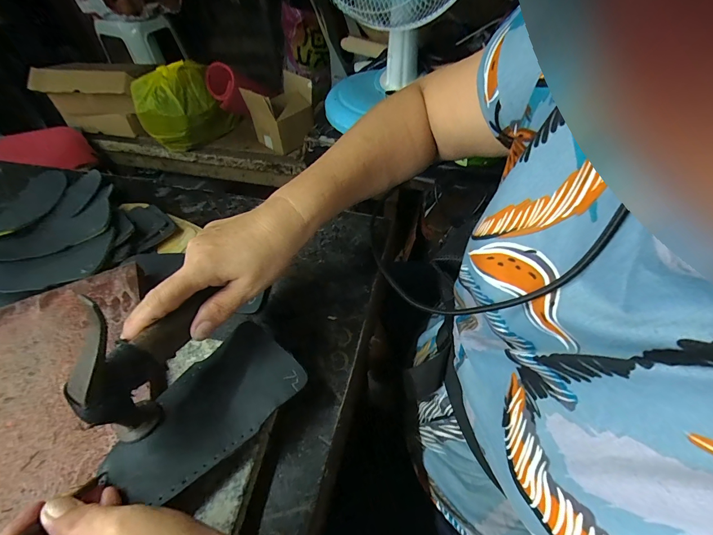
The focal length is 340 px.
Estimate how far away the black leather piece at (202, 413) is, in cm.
26.7
